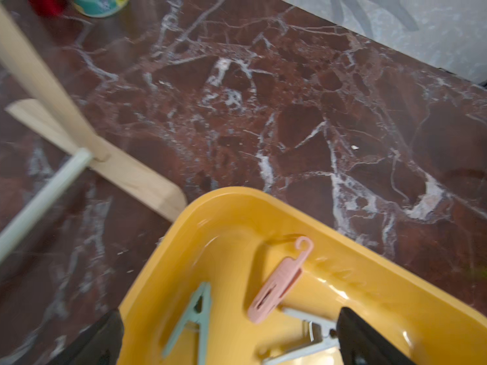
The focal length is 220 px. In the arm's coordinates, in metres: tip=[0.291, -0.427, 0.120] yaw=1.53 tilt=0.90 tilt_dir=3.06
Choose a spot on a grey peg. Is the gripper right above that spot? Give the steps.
Grey peg: pixel (305, 353)
Where the gripper would land: (223, 310)
Offset right in the picture: about 0.064 m
Offset up in the picture: about -0.028 m
Picture right, in the arm's axes = (cos(yaw), sin(yaw)) = (cos(1.53), sin(1.53)) = (0.041, 0.999)
Picture up, in the arm's axes = (-sin(yaw), cos(yaw)) = (-0.999, 0.041)
Move = offset right * picture right + offset up * picture up = 0.064 * (0.041, 0.999) + (-0.028) * (-0.999, 0.041) = (0.031, 0.063) m
Goal = tip + move = (0.291, -0.427) + (0.031, 0.063) = (0.322, -0.364) m
Distance to move = sqrt(0.031^2 + 0.063^2) = 0.070 m
Lined up (within 0.02 m)? 0.070 >= 0.02, so no
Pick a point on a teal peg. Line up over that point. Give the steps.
Teal peg: pixel (203, 331)
Where the gripper would land: (223, 310)
Offset right in the picture: about -0.016 m
Offset up in the picture: about -0.015 m
Picture right, in the arm's axes = (cos(yaw), sin(yaw)) = (cos(1.53), sin(1.53)) = (0.041, 0.999)
Picture up, in the arm's axes = (-sin(yaw), cos(yaw)) = (-0.999, 0.041)
Move = offset right * picture right + offset up * picture up = -0.016 * (0.041, 0.999) + (-0.015) * (-0.999, 0.041) = (0.014, -0.017) m
Goal = tip + move = (0.291, -0.427) + (0.014, -0.017) = (0.305, -0.444) m
Distance to move = sqrt(0.014^2 + (-0.017)^2) = 0.022 m
Already lined up (within 0.02 m)? 0.022 >= 0.02, so no
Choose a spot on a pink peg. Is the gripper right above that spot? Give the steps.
Pink peg: pixel (280, 281)
Where the gripper would land: (223, 310)
Offset right in the picture: about 0.045 m
Offset up in the picture: about 0.020 m
Picture right, in the arm's axes = (cos(yaw), sin(yaw)) = (cos(1.53), sin(1.53)) = (0.041, 0.999)
Picture up, in the arm's axes = (-sin(yaw), cos(yaw)) = (-0.999, 0.041)
Move = offset right * picture right + offset up * picture up = 0.045 * (0.041, 0.999) + 0.020 * (-0.999, 0.041) = (-0.018, 0.046) m
Goal = tip + move = (0.291, -0.427) + (-0.018, 0.046) = (0.273, -0.381) m
Distance to move = sqrt((-0.018)^2 + 0.046^2) = 0.049 m
Lined up (within 0.02 m)? 0.049 >= 0.02, so no
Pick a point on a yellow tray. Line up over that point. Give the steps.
Yellow tray: pixel (426, 339)
Where the gripper would land: (223, 310)
Offset right in the picture: about 0.166 m
Offset up in the picture: about -0.020 m
Picture right, in the arm's axes = (cos(yaw), sin(yaw)) = (cos(1.53), sin(1.53)) = (0.041, 0.999)
Picture up, in the arm's axes = (-sin(yaw), cos(yaw)) = (-0.999, 0.041)
Move = offset right * picture right + offset up * picture up = 0.166 * (0.041, 0.999) + (-0.020) * (-0.999, 0.041) = (0.027, 0.165) m
Goal = tip + move = (0.291, -0.427) + (0.027, 0.165) = (0.318, -0.262) m
Distance to move = sqrt(0.027^2 + 0.165^2) = 0.167 m
Already lined up (within 0.02 m)? 0.167 >= 0.02, so no
